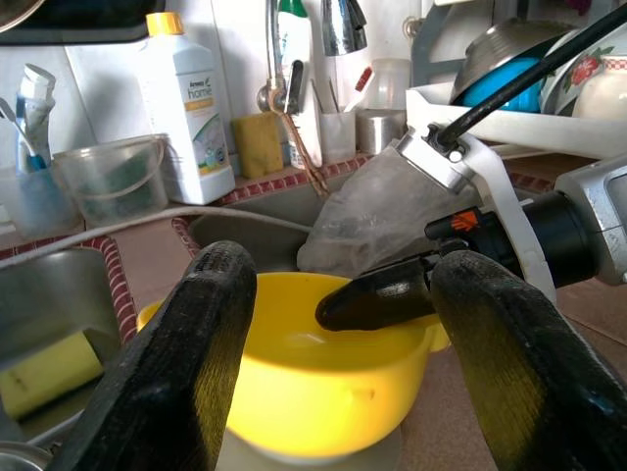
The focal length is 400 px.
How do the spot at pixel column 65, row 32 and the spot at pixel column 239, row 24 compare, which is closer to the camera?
spot at pixel column 65, row 32
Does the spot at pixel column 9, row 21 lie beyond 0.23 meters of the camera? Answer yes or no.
yes
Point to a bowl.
column 313, row 378
